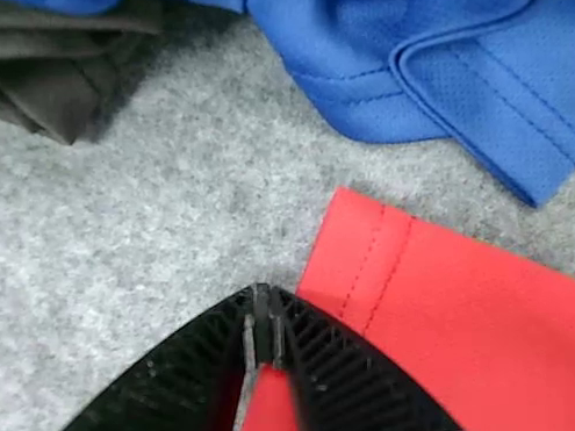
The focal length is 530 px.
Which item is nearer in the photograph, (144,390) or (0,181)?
(144,390)

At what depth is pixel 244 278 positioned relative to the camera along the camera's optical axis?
5.00 inches

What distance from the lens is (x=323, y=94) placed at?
0.111m

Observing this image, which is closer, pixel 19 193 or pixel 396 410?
pixel 396 410

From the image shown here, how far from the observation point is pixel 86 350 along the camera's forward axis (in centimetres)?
12.8

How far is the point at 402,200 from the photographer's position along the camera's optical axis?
12.5cm

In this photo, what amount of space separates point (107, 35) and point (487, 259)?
9.3 cm

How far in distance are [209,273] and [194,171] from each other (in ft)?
0.081

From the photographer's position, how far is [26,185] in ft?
0.405

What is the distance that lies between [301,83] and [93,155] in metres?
0.051

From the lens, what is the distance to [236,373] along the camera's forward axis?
4.09 inches

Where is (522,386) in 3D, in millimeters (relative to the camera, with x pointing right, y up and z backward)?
(55, -40, -123)

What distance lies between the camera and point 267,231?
125mm

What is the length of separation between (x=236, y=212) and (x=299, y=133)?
2.4cm

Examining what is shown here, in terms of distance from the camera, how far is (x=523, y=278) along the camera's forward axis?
121mm

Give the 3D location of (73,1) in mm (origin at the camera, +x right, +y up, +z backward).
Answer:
(-32, 32, -80)

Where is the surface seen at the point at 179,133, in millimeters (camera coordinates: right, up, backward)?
(-25, 19, -122)

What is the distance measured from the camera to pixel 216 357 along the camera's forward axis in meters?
0.098

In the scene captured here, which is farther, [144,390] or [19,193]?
[19,193]

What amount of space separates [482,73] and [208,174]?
0.066 meters
